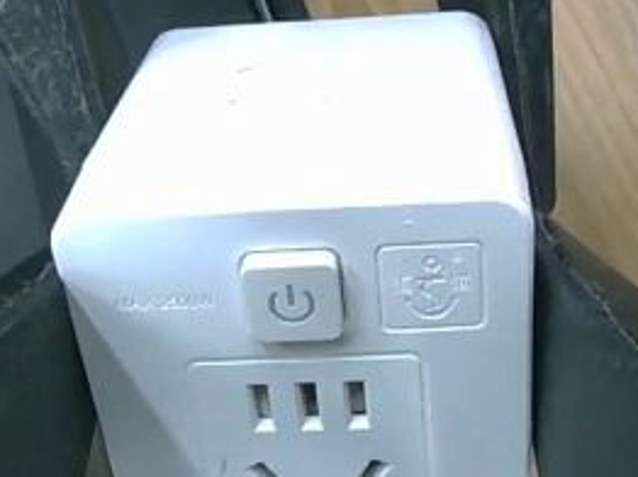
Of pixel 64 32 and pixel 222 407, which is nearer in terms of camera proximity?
pixel 222 407

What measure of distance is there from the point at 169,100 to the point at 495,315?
0.187 ft

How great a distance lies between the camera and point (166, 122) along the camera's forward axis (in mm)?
135

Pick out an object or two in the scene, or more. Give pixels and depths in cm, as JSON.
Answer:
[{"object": "cube", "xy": [308, 256], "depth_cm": 11.7}]

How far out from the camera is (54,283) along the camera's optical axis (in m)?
0.120

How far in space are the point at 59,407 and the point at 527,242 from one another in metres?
0.061

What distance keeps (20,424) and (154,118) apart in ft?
0.156

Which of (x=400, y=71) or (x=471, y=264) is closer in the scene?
(x=471, y=264)

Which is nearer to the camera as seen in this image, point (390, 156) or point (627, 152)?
point (390, 156)

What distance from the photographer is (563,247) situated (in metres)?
0.127

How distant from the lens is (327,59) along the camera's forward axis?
0.148m

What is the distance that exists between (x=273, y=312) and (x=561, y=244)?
40 mm

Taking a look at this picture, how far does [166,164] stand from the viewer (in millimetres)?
125

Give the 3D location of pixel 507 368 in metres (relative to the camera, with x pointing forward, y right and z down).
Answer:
(0.123, 0.024, 0.016)

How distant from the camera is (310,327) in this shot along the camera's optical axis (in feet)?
0.394

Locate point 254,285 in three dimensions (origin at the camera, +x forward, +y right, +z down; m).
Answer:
(0.118, -0.008, 0.005)

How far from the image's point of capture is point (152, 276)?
12.0cm

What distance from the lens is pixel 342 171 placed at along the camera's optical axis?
120 mm
